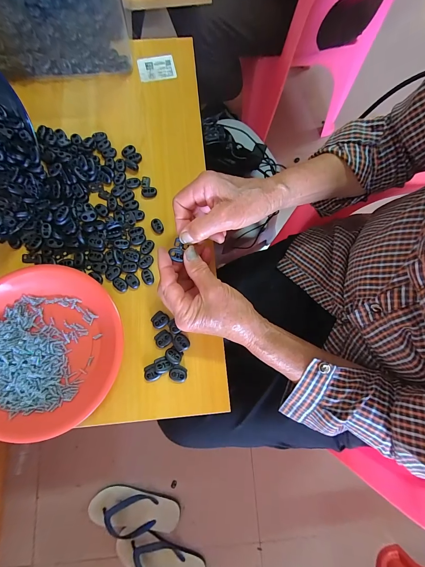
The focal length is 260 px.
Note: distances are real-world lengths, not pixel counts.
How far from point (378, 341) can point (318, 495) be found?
27.03 inches

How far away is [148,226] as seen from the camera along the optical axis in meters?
0.368

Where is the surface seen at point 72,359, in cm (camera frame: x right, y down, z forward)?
(-17.3, 9.4, 32.5)

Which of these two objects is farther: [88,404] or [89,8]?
[89,8]

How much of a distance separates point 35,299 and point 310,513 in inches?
34.65

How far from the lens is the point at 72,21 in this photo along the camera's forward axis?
0.417 metres

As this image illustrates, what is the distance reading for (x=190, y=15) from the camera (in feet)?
1.686

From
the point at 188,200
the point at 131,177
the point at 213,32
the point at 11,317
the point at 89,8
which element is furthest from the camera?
the point at 213,32

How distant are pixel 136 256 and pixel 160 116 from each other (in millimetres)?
240

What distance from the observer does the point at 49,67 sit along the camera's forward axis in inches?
15.99

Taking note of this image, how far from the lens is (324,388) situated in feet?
0.964

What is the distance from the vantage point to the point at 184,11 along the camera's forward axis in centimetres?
50.5

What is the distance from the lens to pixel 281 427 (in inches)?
15.39

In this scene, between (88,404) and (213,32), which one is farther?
(213,32)

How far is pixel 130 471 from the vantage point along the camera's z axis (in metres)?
0.722

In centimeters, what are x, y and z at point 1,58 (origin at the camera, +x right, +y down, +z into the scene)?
(-31.7, -33.8, 39.5)

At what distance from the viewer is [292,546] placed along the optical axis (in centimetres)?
70.1

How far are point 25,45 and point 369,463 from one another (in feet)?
2.711

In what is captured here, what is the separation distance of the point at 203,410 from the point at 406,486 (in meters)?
0.292

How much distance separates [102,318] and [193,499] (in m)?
0.665

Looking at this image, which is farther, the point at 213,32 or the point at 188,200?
the point at 213,32

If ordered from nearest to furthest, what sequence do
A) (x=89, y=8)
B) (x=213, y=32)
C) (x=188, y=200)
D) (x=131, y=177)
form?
(x=188, y=200) < (x=131, y=177) < (x=89, y=8) < (x=213, y=32)

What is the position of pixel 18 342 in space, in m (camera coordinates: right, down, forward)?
(-0.235, 0.072, 0.319)
